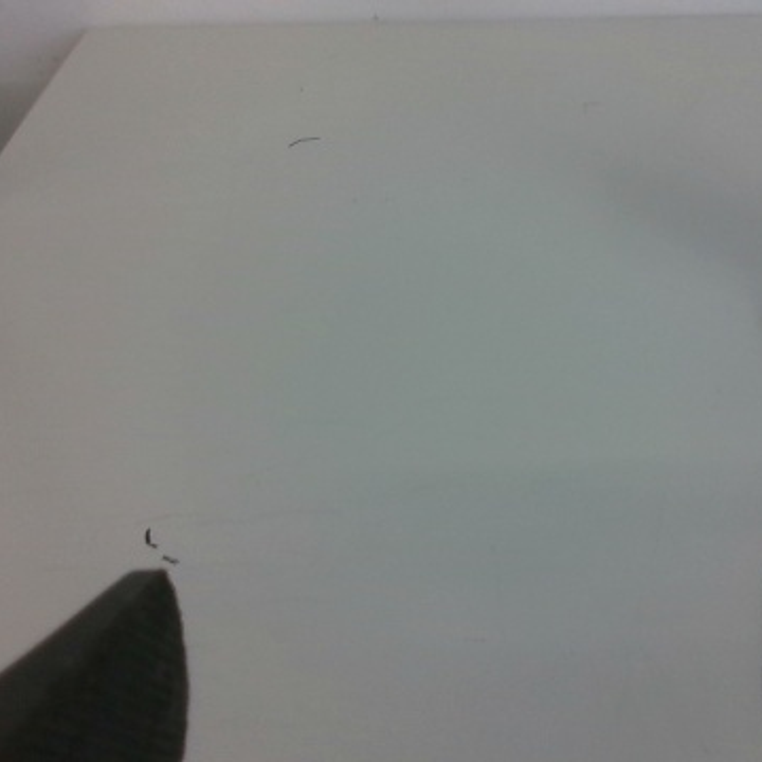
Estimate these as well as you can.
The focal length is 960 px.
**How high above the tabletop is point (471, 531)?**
approx. 0.000 metres

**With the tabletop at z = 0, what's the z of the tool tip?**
approx. 0.112 metres

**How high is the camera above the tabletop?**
approx. 0.211 metres

